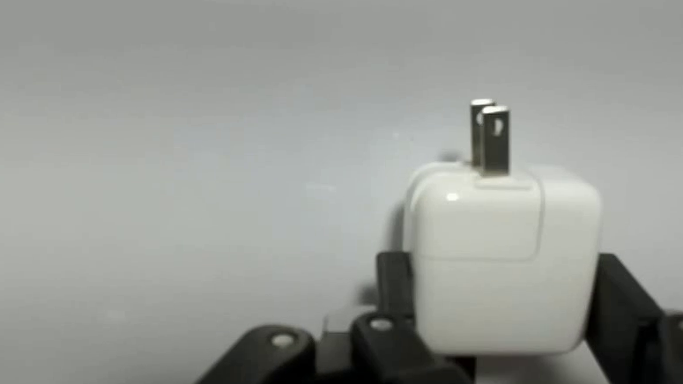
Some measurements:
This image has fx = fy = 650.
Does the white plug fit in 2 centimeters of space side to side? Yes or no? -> no
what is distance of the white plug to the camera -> From the lens, the white plug is about 15.1 centimeters away.
